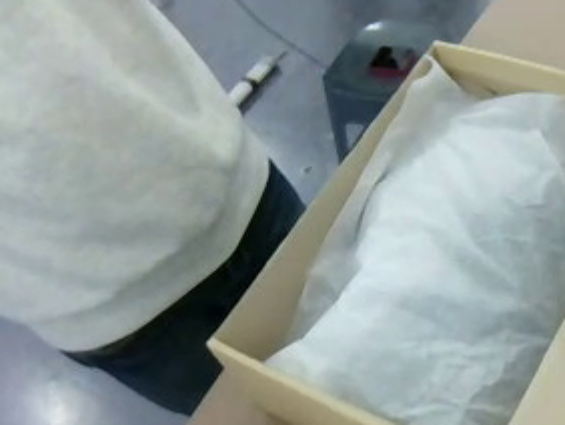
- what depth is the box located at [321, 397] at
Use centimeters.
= 43.8
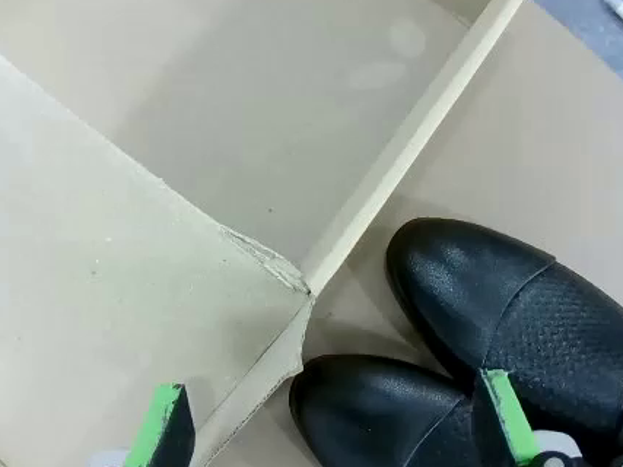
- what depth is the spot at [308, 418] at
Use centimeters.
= 24.0
